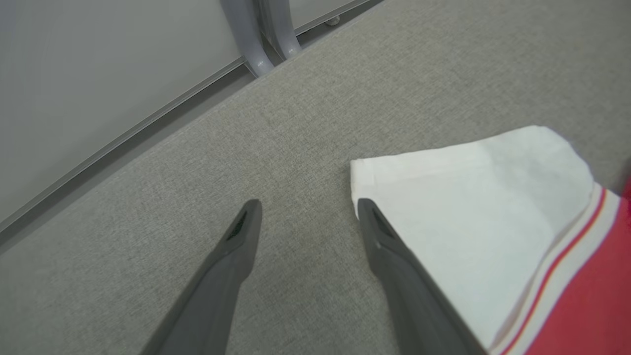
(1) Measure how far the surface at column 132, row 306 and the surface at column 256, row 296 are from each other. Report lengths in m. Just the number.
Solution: 0.072
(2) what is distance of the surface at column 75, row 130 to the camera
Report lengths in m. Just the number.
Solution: 0.388
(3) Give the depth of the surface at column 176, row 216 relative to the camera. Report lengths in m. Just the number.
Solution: 0.149
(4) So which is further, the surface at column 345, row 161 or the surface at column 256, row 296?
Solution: surface at column 345, row 161
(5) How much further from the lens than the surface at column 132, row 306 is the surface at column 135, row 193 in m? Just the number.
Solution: 0.022
